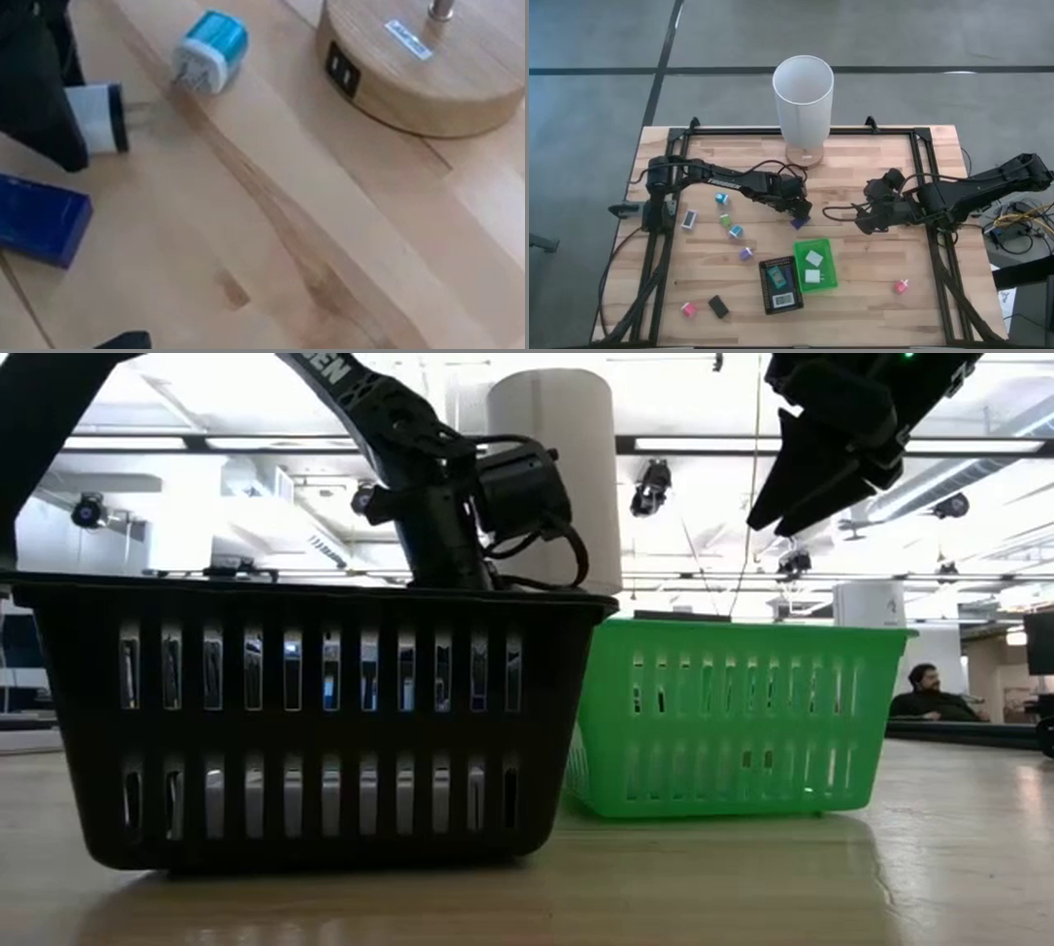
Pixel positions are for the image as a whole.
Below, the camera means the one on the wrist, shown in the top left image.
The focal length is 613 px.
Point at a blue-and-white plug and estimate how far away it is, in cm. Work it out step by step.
Pixel: (214, 55)
Edge pixels: (197, 90), (224, 12)
Span in pixels = √((224 − 197)² + (90 − 12)²) = 83 px
Real span ≈ 4.5 cm
Distance = focal length × real span ÷ span in pixels = 613 × 4.5 ÷ 83 = 33.2 cm
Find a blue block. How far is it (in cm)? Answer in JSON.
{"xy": [11, 213], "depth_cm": 27.9}
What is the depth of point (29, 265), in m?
0.286
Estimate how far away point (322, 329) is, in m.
0.297
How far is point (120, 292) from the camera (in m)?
0.288
